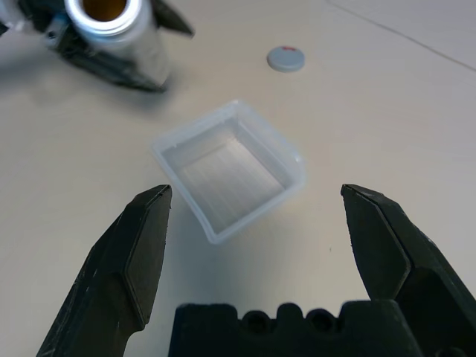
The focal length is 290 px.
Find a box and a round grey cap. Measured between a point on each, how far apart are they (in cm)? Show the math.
Box: at (231, 168), depth ≈ 29.4 cm
Round grey cap: at (285, 58), depth ≈ 39.3 cm
Offset in the image plane ≈ 16.8 cm
Depth offset = 39.3 − 29.4 = 9.9 cm
Straight-line distance = √(offset in the image plane² + depth offset²) = √(16.8² + 9.9²) = 19.5 cm
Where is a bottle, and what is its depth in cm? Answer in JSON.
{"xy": [118, 26], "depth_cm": 20.3}
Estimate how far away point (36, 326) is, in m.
0.21
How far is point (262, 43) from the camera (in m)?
0.43
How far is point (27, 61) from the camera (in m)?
0.41
